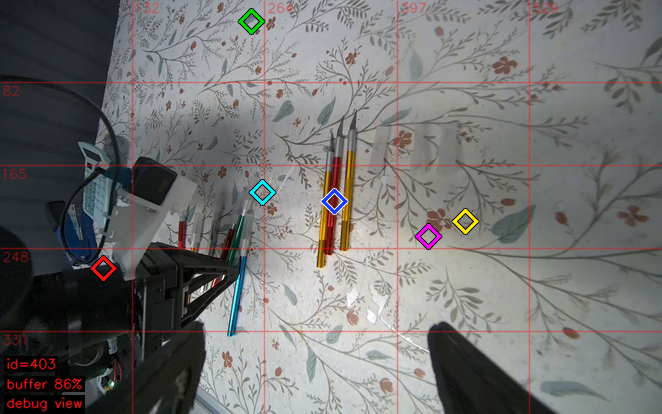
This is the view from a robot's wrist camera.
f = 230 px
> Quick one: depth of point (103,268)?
7.5 inches
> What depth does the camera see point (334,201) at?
9.3 inches
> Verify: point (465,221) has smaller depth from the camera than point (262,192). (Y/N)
Y
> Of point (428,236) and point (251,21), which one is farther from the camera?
point (251,21)
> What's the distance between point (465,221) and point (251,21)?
14.4 inches
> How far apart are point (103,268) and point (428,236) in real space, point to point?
10.7 inches
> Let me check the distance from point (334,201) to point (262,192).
4.1 inches
